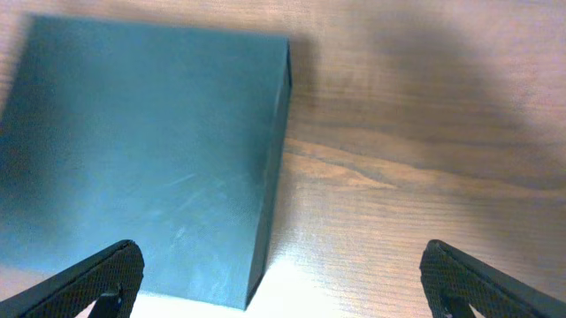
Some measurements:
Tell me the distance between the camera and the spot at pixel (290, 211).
About 26cm
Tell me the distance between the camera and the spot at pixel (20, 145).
About 19cm
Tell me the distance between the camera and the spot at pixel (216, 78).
About 19cm
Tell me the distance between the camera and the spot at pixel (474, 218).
About 24cm
